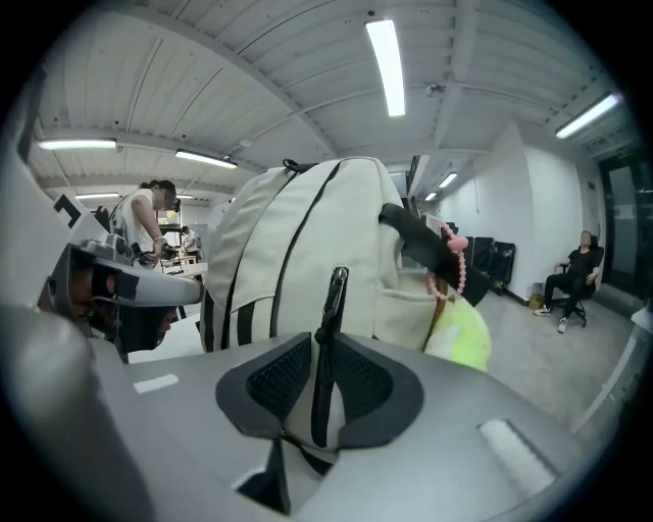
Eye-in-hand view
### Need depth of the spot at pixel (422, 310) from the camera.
4.4 inches

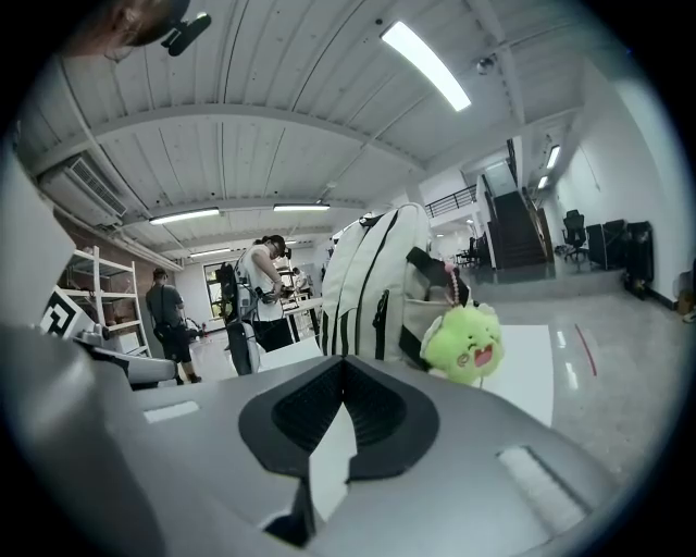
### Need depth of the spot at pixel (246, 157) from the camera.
69.2 inches

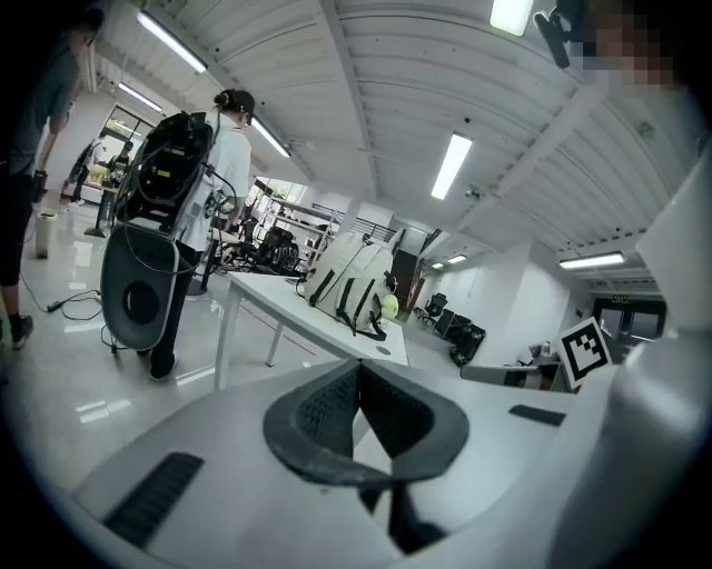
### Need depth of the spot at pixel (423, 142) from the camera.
71.8 inches

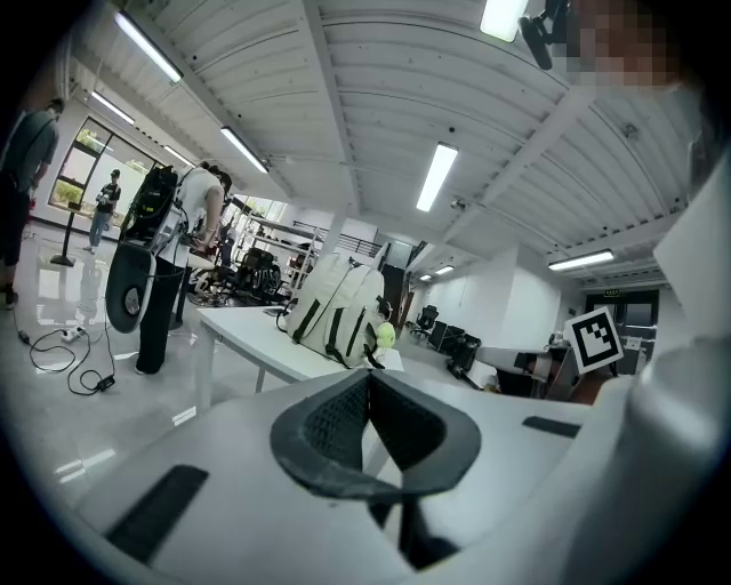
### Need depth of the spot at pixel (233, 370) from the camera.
47.1 inches

